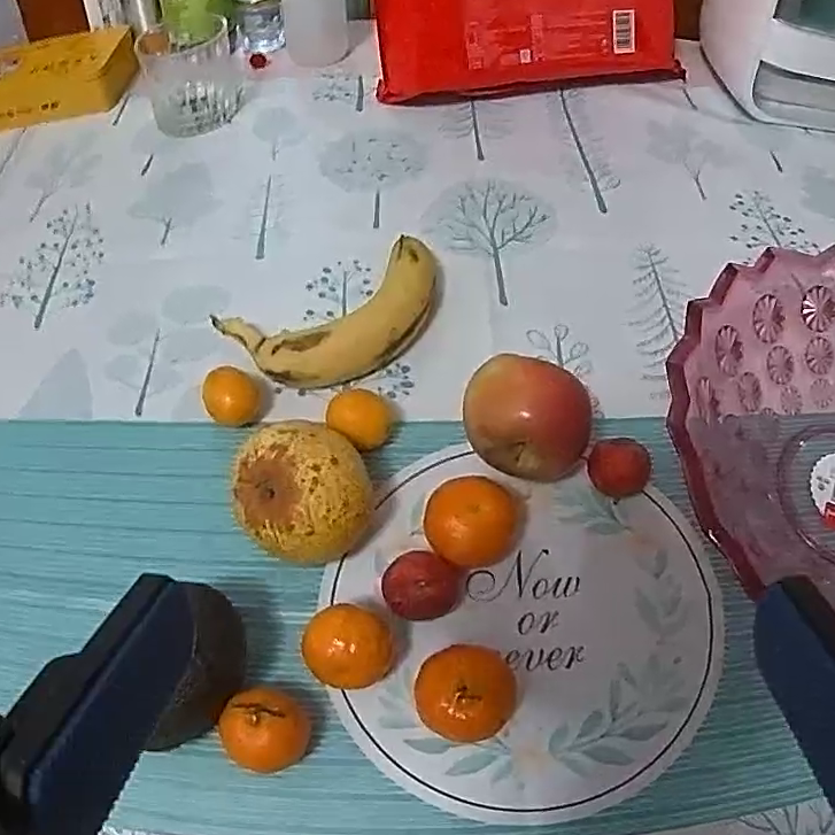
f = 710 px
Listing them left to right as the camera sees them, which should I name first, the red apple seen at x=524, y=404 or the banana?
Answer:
the banana
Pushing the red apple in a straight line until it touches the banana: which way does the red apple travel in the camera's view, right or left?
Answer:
left
